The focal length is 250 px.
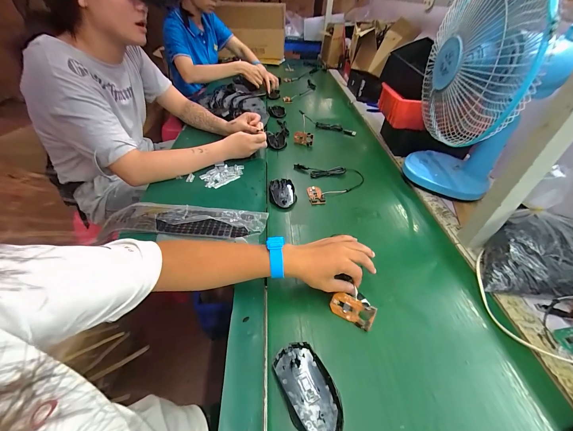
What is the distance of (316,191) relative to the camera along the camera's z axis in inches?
26.11

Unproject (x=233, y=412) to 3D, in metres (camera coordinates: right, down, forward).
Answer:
(-0.064, 0.238, 0.308)

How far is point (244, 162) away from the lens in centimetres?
75.6

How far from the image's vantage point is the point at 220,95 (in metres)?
1.052

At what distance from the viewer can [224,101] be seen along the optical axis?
1002 millimetres

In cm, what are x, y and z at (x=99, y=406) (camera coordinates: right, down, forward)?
(-22.2, 22.7, 30.3)

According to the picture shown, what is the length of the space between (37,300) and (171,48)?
1233mm

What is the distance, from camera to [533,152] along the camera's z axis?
40.1cm

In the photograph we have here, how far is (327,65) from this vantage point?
190.3cm

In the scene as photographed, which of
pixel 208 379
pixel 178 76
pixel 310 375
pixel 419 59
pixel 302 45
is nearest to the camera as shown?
pixel 310 375

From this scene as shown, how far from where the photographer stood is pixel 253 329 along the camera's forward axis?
1.268 ft

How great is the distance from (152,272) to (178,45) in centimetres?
115.9

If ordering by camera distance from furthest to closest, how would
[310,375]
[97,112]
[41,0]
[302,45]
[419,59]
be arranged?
[302,45], [419,59], [41,0], [97,112], [310,375]

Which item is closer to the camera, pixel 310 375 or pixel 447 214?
pixel 310 375

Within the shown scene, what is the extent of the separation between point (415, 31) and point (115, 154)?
1258 millimetres

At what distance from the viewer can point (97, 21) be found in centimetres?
65.3

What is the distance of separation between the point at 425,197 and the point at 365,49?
3.199ft

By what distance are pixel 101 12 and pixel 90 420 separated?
2.725ft

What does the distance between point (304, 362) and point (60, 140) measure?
701 millimetres

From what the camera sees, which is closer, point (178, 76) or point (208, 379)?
point (208, 379)

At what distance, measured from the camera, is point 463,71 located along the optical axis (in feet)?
1.649

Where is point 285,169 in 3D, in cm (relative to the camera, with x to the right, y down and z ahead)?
(-0.2, -13.7, 75.5)
